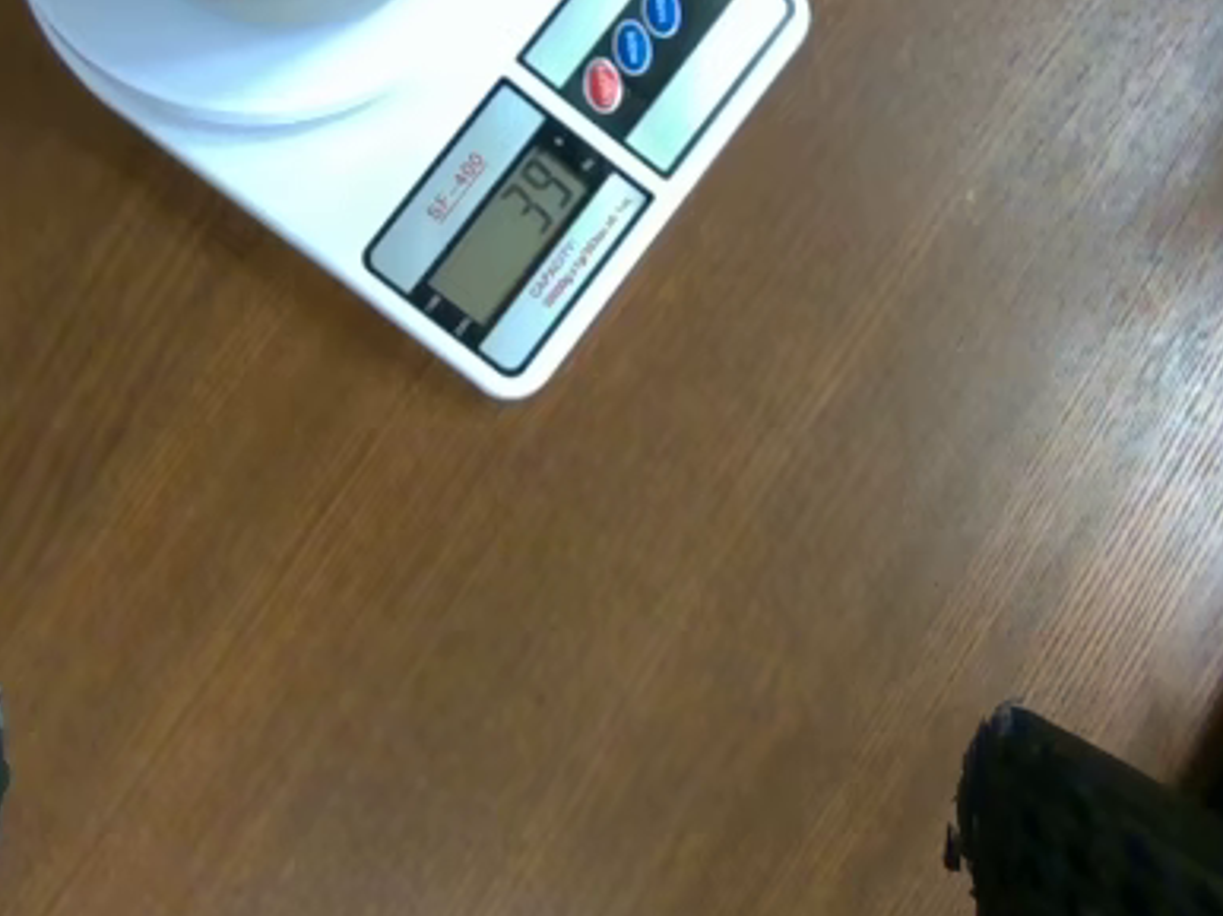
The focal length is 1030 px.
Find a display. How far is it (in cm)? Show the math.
Pixel: (530, 210)
Edges: (456, 303), (562, 164)
Apparent size = √((562 − 456)² + (303 − 164)²) = 175 px
Actual size ≈ 5.0 cm
Depth = focal length × actual size ÷ apparent size = 1030 × 5.0 ÷ 175 = 29.4 cm
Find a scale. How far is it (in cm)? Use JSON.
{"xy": [467, 137], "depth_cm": 29.2}
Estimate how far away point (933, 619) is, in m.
0.30
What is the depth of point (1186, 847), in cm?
6.9
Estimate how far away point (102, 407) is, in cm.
30.3
